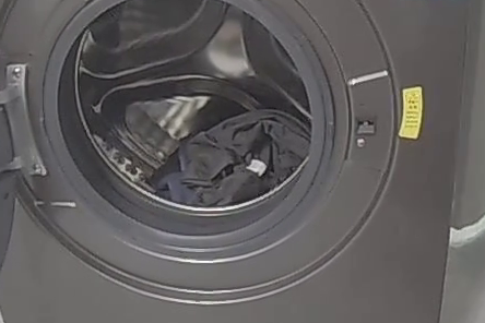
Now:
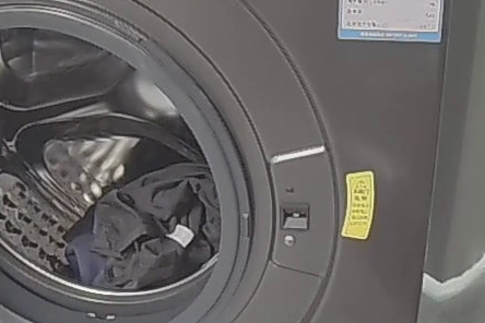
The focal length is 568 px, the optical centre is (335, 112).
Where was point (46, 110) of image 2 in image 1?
[131, 77]
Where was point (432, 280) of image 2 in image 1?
[452, 227]
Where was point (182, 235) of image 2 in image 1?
[257, 167]
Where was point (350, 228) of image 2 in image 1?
[405, 130]
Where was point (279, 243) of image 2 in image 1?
[352, 146]
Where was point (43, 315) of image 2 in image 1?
[157, 224]
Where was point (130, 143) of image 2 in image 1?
[199, 102]
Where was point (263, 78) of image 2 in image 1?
[345, 23]
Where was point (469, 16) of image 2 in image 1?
out of view
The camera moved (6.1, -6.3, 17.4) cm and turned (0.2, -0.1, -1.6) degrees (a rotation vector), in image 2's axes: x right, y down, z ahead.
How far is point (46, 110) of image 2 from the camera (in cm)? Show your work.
Same point in image 1: (131, 77)
Lens distortion: too large to triangulate
Estimated depth ≈ 72.0 cm
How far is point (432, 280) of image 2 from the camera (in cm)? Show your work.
Same point in image 1: (452, 227)
Lens distortion: too large to triangulate
Estimated depth ≈ 106.3 cm
